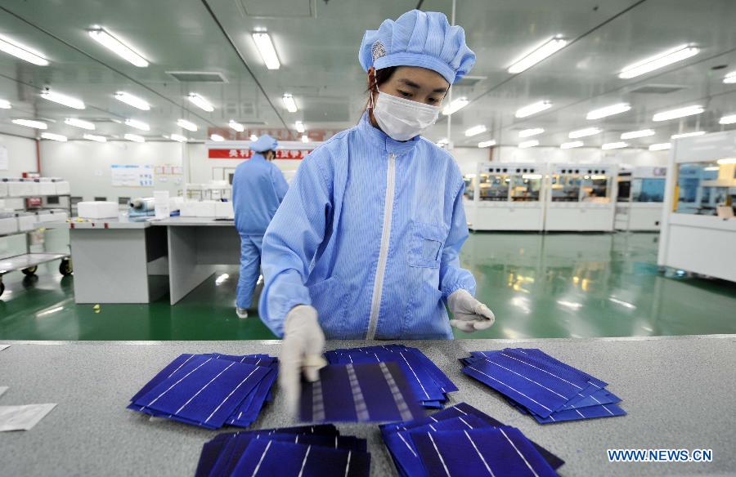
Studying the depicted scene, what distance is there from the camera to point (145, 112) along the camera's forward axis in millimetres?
10016

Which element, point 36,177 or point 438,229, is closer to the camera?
point 438,229

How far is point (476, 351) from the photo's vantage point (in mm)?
1060

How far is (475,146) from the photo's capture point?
1703 centimetres

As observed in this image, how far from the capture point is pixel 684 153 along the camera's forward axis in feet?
18.6

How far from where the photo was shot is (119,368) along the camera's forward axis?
93cm

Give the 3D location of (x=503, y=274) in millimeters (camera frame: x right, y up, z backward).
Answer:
(2098, -551, -5691)

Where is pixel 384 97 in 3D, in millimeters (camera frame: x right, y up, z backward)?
(46, 388, -1011)

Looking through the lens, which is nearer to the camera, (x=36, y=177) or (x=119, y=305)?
(x=119, y=305)

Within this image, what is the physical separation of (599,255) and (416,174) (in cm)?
782

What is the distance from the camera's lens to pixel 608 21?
4738 mm

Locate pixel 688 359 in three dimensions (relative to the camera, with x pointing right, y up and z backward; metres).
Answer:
(0.92, -0.35, -1.06)

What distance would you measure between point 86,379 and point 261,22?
203 inches

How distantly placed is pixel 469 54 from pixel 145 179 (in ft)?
57.3

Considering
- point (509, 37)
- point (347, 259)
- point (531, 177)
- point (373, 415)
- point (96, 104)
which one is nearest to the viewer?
point (373, 415)

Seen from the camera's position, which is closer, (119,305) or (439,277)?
(439,277)

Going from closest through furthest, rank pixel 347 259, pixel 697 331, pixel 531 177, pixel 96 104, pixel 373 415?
pixel 373 415 < pixel 347 259 < pixel 697 331 < pixel 96 104 < pixel 531 177

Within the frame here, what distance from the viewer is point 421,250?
3.50 ft

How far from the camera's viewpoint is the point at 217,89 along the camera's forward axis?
310 inches

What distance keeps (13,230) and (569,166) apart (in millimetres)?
12522

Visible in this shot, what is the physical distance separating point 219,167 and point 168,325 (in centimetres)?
341

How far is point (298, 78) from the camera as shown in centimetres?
725

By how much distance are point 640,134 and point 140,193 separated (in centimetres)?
1943
